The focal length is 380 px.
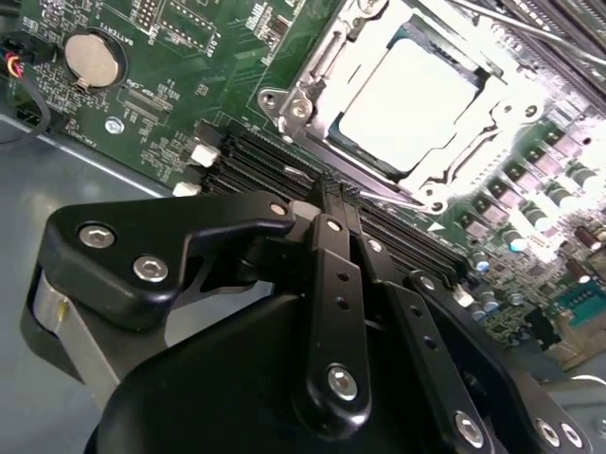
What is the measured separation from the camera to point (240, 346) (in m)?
0.07

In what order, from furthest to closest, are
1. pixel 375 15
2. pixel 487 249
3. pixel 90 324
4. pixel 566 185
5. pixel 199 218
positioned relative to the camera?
pixel 487 249, pixel 566 185, pixel 375 15, pixel 199 218, pixel 90 324

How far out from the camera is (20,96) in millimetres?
156

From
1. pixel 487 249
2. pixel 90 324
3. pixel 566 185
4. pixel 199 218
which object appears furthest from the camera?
pixel 487 249

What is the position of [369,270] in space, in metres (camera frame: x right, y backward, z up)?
(0.020, -0.109, -0.013)

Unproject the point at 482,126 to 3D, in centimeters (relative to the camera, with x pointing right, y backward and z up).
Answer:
(7.5, -15.5, 4.1)

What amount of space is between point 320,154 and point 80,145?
108mm

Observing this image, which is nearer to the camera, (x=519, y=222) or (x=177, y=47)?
(x=177, y=47)

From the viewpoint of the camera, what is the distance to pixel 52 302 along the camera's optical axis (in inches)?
2.86

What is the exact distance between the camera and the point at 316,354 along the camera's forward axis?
0.07 metres

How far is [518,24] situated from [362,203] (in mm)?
92

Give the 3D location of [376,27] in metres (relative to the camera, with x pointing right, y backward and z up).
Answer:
(0.027, -0.134, 0.071)

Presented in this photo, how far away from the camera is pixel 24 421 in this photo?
25.5cm

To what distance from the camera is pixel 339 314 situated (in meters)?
0.08

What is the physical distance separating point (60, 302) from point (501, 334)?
242 mm

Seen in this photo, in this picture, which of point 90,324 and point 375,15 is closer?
point 90,324

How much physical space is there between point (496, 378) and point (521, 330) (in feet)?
0.55

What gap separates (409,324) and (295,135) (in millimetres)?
100

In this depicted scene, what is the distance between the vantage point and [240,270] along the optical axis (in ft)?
0.35

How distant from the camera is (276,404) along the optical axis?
0.203ft

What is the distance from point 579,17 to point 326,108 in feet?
0.32

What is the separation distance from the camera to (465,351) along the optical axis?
9.8 centimetres

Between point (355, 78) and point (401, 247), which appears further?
point (401, 247)
